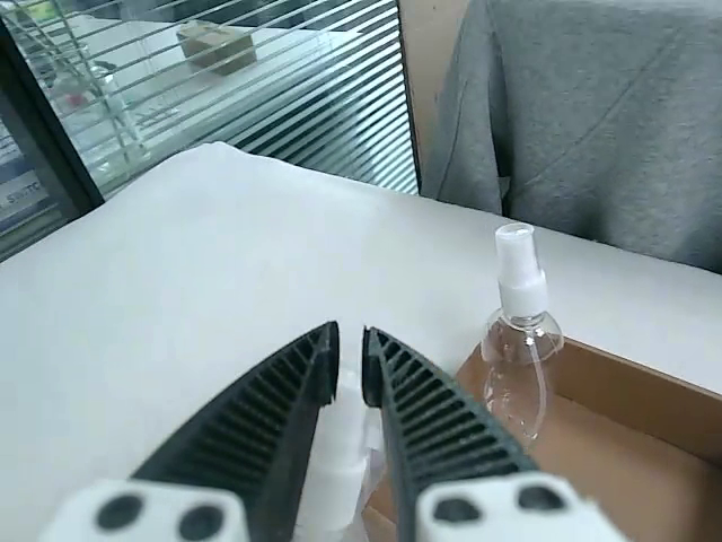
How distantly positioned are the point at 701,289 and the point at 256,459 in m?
0.465

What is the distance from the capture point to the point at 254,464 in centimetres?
8.6

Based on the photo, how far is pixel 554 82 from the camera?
0.482m

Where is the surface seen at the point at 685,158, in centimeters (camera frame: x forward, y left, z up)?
(43.4, -26.7, 9.6)

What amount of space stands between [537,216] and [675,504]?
1.104 feet

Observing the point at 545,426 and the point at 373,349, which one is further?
the point at 545,426

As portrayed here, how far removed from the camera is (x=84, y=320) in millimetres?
503

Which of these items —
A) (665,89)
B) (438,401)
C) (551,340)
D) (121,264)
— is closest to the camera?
(438,401)

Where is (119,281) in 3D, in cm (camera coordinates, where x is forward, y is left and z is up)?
(54.7, 27.0, -1.1)

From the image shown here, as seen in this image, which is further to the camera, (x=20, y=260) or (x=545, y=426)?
(x=20, y=260)

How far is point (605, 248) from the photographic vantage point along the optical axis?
1.626 feet

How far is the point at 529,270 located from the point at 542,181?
1.081 feet

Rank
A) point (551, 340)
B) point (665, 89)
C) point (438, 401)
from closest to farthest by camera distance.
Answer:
point (438, 401), point (551, 340), point (665, 89)

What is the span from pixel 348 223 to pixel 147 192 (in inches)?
12.02

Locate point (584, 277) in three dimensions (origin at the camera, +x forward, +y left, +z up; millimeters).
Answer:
(468, -196, -5)

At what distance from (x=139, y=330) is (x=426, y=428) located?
449mm

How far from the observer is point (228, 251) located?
0.570m

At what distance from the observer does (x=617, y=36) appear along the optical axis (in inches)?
16.36

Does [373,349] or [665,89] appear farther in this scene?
[665,89]

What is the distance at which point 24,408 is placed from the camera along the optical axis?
422mm

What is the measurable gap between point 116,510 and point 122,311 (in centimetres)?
48.6

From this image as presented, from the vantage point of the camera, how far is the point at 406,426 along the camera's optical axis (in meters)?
0.099

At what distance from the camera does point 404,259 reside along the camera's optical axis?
0.522 meters
